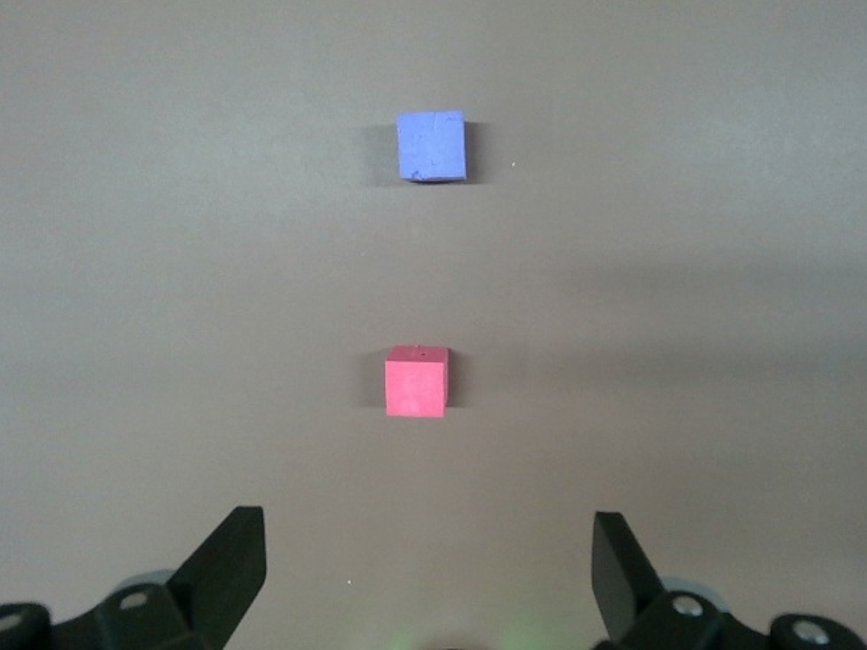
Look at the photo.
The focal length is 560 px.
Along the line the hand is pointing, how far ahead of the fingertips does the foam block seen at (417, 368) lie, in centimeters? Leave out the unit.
40.0
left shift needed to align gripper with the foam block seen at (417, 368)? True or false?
true
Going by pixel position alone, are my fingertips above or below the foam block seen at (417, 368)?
below
